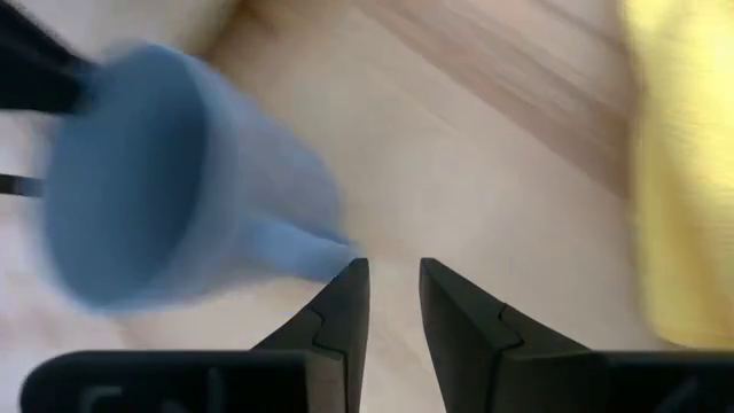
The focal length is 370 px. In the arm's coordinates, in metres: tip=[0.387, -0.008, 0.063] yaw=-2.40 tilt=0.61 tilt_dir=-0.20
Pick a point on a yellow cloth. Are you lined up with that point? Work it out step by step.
Yellow cloth: at (679, 29)
Going straight down, the gripper lands at: (444, 265)
Error right in the image ≈ 0.084 m
Error up in the image ≈ 0.077 m
Image right, in the arm's axes = (cos(yaw), sin(yaw)) = (cos(-2.40), sin(-2.40)) = (-0.737, -0.675)
Image up, in the arm's axes = (-sin(yaw), cos(yaw)) = (0.675, -0.737)
Move = error right × image right + error up × image up = 0.084 × (-0.737, -0.675) + 0.077 × (0.675, -0.737) = (-0.010, -0.113) m
Target = tip + move = (0.387, -0.008) + (-0.010, -0.113) = (0.377, -0.121) m
Length of the move = √((-0.010)² + (-0.113)²) = 0.113 m
Lined up (within 0.02 m)? 0.113 ≥ 0.02, so no
